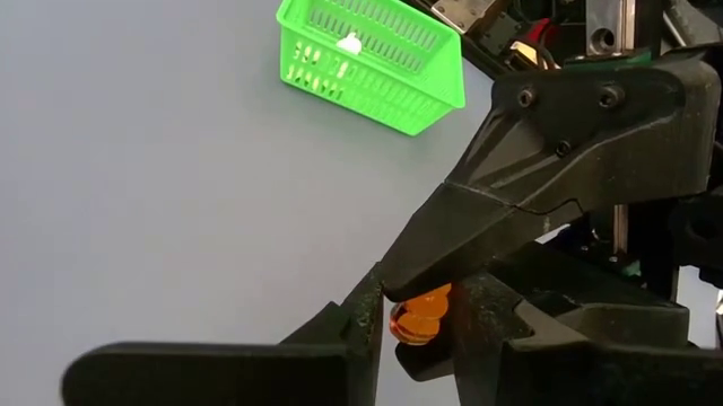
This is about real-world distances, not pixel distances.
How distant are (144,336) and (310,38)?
203 millimetres

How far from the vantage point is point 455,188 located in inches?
4.05

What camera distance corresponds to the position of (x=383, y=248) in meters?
0.256

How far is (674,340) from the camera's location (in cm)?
10.4

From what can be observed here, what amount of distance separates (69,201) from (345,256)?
0.506ft

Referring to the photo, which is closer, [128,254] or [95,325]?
[95,325]

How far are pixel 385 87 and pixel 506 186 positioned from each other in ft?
0.660

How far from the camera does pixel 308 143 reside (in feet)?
0.903

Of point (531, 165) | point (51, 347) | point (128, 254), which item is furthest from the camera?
point (128, 254)

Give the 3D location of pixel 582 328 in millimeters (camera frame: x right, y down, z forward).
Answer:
(63, 35, 105)

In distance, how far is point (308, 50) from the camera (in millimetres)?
259

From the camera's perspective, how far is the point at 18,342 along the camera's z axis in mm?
154

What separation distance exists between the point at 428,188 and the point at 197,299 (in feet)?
0.629

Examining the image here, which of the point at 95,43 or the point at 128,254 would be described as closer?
the point at 128,254

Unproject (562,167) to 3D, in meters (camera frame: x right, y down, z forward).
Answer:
(0.048, -0.009, 0.088)

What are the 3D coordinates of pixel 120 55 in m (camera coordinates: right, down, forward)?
(-0.165, -0.102, 0.245)

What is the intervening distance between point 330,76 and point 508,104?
0.188 metres

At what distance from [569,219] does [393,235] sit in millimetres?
178

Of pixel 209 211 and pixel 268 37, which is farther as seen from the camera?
pixel 268 37

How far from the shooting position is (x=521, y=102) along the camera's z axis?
0.366 feet

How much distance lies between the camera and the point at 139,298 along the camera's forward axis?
180mm

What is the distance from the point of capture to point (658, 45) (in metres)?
0.099

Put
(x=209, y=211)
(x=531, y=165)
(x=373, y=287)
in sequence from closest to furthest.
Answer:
(x=373, y=287)
(x=531, y=165)
(x=209, y=211)
